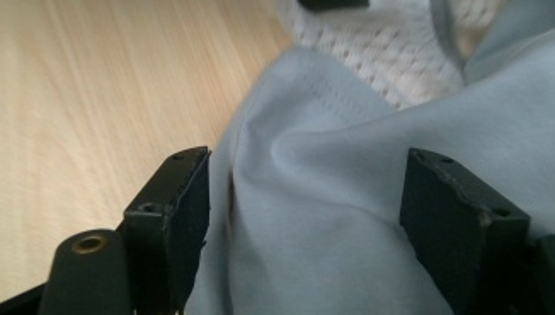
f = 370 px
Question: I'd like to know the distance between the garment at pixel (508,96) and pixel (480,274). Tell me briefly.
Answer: Just about 5.2 cm.

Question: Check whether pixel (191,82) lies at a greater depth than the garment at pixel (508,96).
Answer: Yep.

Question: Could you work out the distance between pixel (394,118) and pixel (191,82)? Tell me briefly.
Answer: Straight line: 8.2 cm.

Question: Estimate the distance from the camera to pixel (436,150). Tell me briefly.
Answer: 9.8 cm.

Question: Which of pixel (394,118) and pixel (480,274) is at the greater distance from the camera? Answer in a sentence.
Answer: Pixel (394,118) is more distant.

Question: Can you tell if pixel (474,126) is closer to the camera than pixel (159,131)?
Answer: Yep.

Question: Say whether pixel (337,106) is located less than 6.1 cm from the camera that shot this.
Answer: Nope.

